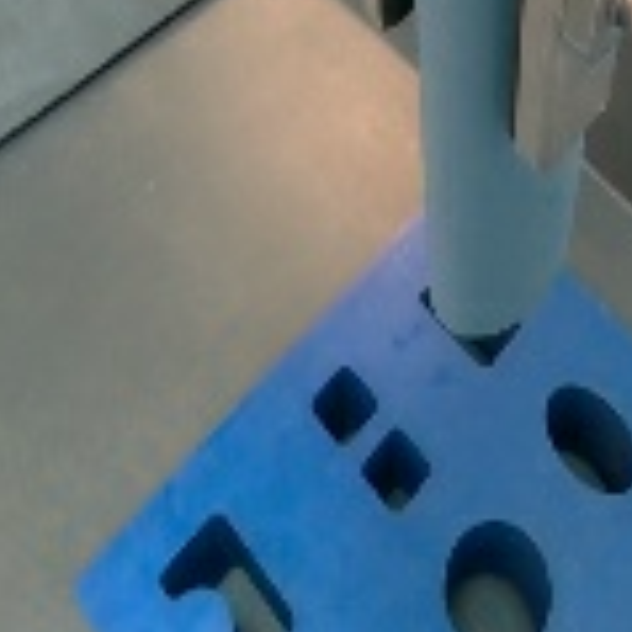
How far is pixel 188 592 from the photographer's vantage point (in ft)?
1.134

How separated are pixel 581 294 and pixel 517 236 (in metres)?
0.232

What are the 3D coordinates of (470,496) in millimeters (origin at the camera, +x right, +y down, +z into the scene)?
(65, 57, 349)

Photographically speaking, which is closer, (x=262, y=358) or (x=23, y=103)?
(x=262, y=358)

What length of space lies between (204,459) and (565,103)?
0.265m

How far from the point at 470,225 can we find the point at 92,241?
353 millimetres

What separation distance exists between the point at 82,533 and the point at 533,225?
1.001 feet

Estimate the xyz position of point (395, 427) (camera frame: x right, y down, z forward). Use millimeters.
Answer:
(35, 36, 366)

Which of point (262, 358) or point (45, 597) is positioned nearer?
point (45, 597)

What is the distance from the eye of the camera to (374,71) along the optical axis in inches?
20.40

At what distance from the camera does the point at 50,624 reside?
39.8 centimetres

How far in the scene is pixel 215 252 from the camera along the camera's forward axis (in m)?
0.472

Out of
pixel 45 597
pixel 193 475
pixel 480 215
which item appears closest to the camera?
pixel 480 215

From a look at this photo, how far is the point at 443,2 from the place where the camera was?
0.128m

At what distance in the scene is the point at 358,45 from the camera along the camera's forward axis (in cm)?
52.9

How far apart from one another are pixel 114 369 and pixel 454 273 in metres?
0.301

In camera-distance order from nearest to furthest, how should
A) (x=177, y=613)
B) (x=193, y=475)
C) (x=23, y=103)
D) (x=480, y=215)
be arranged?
(x=480, y=215) < (x=177, y=613) < (x=193, y=475) < (x=23, y=103)

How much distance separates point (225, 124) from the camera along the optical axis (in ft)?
1.672

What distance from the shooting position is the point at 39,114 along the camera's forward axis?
1.720 feet

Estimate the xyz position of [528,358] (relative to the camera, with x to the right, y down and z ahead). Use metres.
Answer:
(0.097, 0.015, 0.372)

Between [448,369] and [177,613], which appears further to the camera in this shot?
[448,369]

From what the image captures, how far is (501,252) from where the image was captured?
0.555 ft

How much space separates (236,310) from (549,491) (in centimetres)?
18.7
